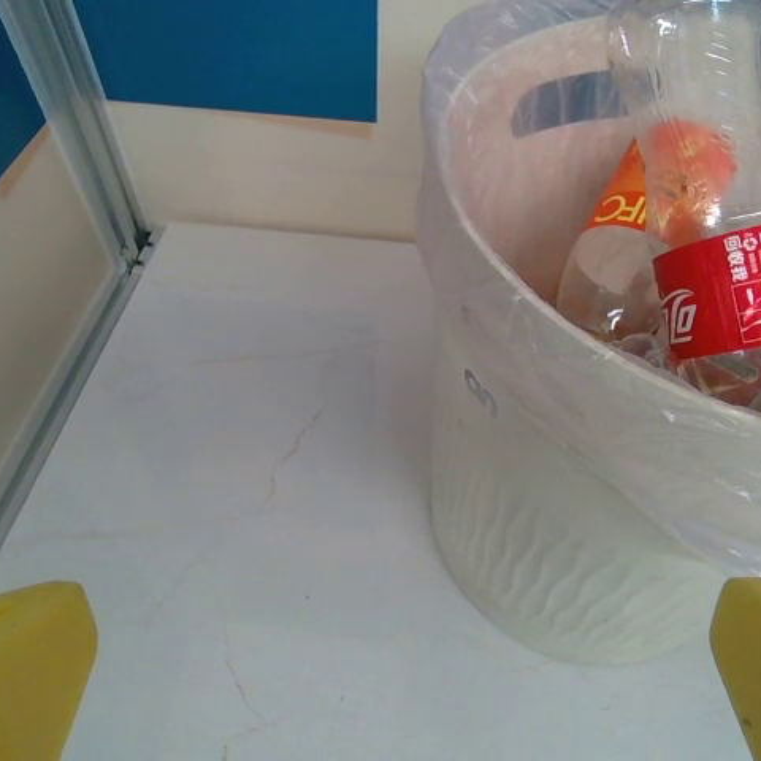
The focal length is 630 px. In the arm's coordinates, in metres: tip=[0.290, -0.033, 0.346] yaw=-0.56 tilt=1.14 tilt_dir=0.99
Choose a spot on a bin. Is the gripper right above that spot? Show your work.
Bin: pixel (544, 460)
Going straight down, the gripper lands: below the image
Offset right in the image: about 0.058 m
Offset up in the image: about 0.092 m
Image right, in the arm's axes = (cos(yaw), sin(yaw)) = (cos(-0.56), sin(-0.56)) = (0.847, -0.531)
Image up, in the arm's axes = (-sin(yaw), cos(yaw)) = (0.531, 0.847)
Move = offset right * image right + offset up * image up = 0.058 * (0.847, -0.531) + 0.092 * (0.531, 0.847) = (0.098, 0.047) m
Target = tip + move = (0.290, -0.033) + (0.098, 0.047) = (0.388, 0.014) m
Distance to move = sqrt(0.098^2 + 0.047^2) = 0.109 m
Lined up (within 0.02 m)? 0.109 >= 0.02, so no
